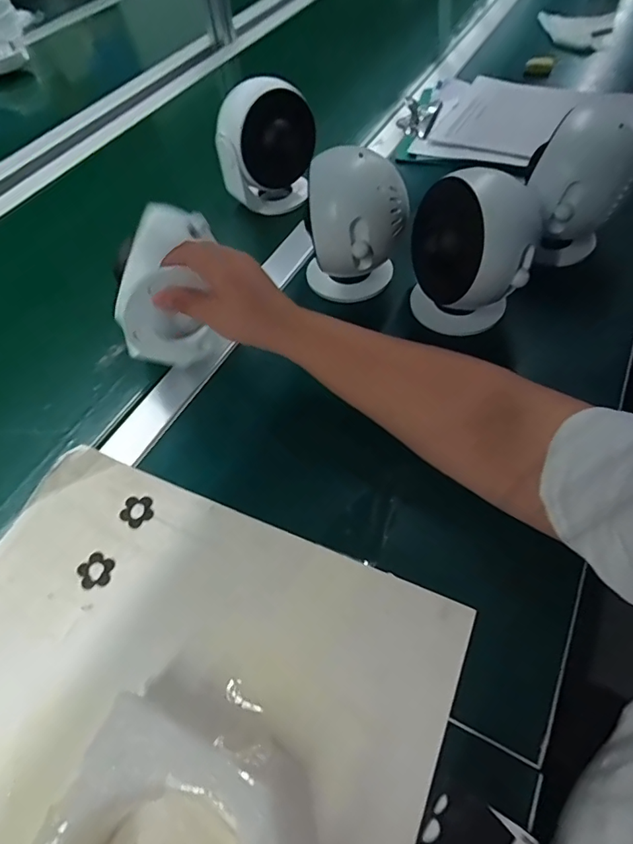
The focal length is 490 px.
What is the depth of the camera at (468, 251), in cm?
45.1
